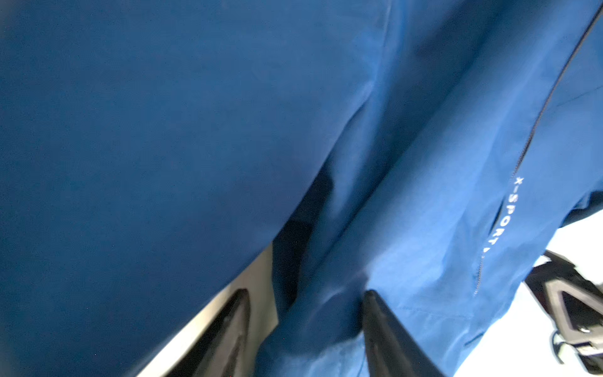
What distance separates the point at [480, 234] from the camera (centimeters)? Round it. 15 cm
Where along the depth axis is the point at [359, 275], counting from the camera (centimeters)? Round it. 9 cm
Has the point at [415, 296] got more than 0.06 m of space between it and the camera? Yep
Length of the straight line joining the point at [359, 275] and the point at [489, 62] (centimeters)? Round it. 10 cm
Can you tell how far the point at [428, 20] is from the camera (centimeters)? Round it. 9 cm
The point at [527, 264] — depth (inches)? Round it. 8 in
